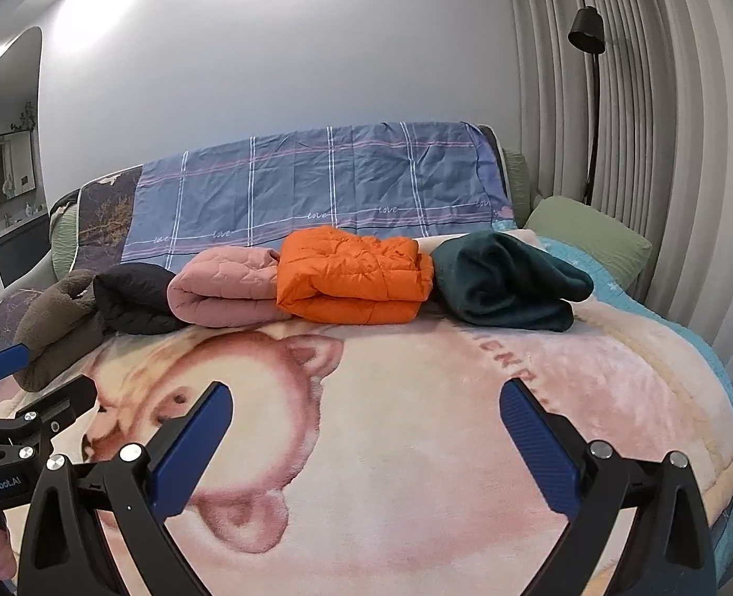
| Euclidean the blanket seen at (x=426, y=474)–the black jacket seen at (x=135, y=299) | 0.53 m |
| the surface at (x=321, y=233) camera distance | 0.62 m |
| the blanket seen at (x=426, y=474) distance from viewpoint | 0.26 m |
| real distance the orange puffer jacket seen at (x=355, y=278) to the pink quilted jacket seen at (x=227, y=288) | 0.21 m |
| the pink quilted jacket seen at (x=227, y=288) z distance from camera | 0.48 m |
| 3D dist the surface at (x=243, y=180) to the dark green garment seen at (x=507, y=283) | 1.04 m |
